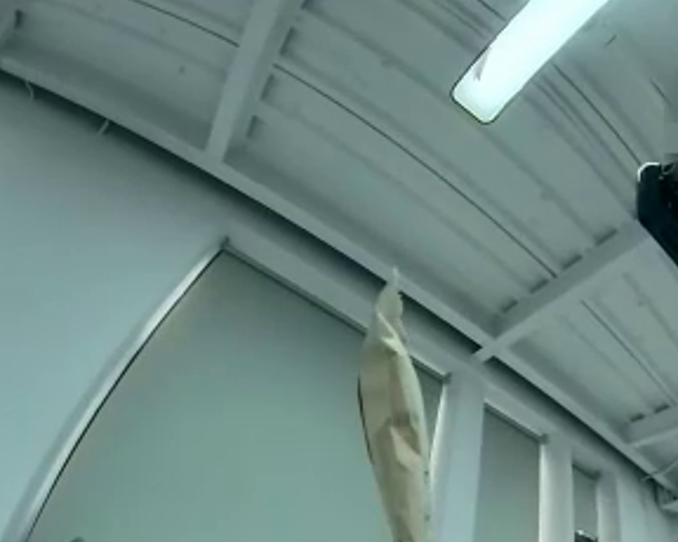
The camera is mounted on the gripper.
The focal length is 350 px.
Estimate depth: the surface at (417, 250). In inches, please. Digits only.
81.2

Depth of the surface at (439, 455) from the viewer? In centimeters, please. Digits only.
163.1

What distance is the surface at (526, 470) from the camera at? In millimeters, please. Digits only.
1917

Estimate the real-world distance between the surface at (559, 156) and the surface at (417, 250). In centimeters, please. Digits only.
89.9

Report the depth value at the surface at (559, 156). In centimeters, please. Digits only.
149.9

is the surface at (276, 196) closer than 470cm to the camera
Yep.

